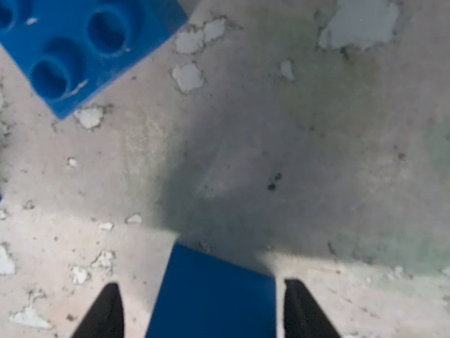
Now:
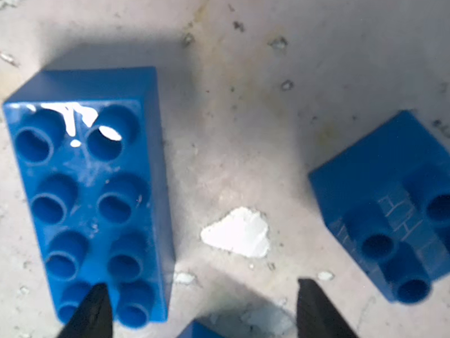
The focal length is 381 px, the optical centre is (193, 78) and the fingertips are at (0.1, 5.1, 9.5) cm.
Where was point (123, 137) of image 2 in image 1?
out of view
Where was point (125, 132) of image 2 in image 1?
out of view
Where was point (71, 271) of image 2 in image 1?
[14, 13]
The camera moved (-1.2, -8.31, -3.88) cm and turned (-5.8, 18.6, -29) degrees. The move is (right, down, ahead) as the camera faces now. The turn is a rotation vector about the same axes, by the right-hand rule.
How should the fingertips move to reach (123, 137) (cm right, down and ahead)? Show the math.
Match in image 1: out of view, so can't triangulate
Depth by eye ≈ 8.3 cm
Right of the camera = (x - centre x) × depth / focal length = (123 - 193) × 8.3 / 381 = -1.5 cm
Down from the camera = (y - centre y) × depth / focal length = (137 - 78) × 8.3 / 381 = 1.3 cm
Offset = (right, down, depth) - fingertips = (-1.5, 1.3, 8.3) - (0.1, 5.1, 9.5) = (-1.6, -3.8, -1.2) cm
Between the fingers? no
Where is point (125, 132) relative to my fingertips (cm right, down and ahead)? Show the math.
Match in image 1: out of view, so can't triangulate
Depth by eye ≈ 8.3 cm
Right of the camera = (x - centre x) × depth / focal length = (125 - 193) × 8.3 / 381 = -1.5 cm
Down from the camera = (y - centre y) × depth / focal length = (132 - 78) × 8.3 / 381 = 1.2 cm
Offset = (right, down, depth) - fingertips = (-1.5, 1.2, 8.3) - (0.1, 5.1, 9.5) = (-1.6, -3.9, -1.2) cm
Between the fingers? no
